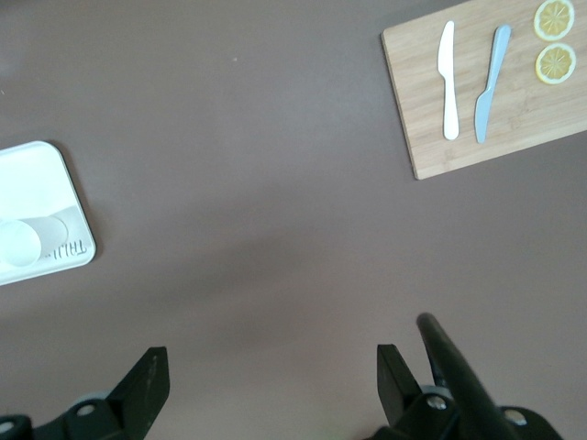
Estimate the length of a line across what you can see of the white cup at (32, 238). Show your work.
Real span ≈ 6.8 cm
Edge pixels: (31, 218), (35, 261)
Span in the image = √((35 - 31)² + (261 - 218)²) = 43 px
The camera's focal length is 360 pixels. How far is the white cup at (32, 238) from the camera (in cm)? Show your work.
Depth = focal length × real span / span in the image = 360 × 6.8 / 43 = 56.9 cm
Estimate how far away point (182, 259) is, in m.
0.630
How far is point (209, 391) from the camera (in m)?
0.683
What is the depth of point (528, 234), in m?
0.613
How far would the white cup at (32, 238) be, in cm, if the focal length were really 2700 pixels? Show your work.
Depth = focal length × real span / span in the image = 2700 × 6.8 / 43 = 427.0 cm
